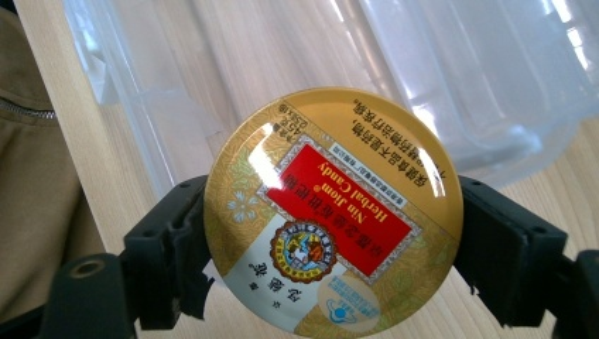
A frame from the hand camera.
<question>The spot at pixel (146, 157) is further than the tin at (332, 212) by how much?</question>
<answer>6.5 cm.</answer>
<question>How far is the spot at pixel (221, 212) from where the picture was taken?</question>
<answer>7.6 cm.</answer>
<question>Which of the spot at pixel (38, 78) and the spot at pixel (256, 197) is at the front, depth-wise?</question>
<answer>The spot at pixel (256, 197).</answer>
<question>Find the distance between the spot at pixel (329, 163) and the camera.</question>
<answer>7.2 cm.</answer>
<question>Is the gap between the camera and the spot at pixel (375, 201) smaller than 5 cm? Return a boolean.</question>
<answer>False</answer>
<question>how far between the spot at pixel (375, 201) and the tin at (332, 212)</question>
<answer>1.0 cm.</answer>
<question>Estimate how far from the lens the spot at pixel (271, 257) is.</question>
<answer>7.6 cm.</answer>
